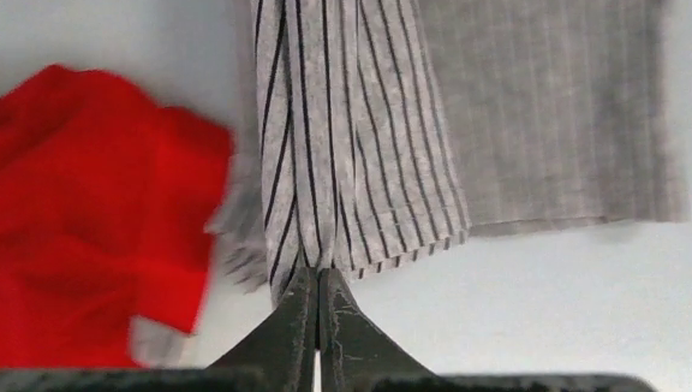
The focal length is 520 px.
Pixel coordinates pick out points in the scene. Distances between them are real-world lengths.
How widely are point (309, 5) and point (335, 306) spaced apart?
3.63 inches

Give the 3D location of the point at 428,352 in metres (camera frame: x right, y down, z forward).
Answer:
(0.039, 0.075, 0.244)

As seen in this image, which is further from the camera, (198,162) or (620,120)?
(198,162)

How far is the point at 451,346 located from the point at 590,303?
6.3 cm

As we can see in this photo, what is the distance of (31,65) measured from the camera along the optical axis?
0.248m

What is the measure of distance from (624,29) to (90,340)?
283 millimetres

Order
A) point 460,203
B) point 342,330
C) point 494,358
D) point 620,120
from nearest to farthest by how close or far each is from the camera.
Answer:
1. point 342,330
2. point 620,120
3. point 460,203
4. point 494,358

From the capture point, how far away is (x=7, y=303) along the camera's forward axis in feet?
0.820

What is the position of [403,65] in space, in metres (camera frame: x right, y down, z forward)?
(0.021, -0.048, 0.194)

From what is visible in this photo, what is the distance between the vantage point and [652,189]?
0.198 meters

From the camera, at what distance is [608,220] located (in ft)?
0.674

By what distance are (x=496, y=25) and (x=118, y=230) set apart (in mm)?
182

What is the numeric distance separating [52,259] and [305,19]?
6.82 inches

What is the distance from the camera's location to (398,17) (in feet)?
0.625

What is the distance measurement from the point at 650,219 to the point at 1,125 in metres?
0.286

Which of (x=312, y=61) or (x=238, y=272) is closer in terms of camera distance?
(x=312, y=61)

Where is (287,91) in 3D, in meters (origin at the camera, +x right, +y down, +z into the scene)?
(-0.018, -0.031, 0.156)

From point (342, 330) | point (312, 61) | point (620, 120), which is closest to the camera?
point (342, 330)

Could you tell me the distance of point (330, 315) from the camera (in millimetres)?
103

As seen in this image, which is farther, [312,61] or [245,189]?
[245,189]

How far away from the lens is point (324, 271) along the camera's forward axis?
137mm

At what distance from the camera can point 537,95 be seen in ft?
0.649

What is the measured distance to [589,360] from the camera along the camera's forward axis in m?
0.225
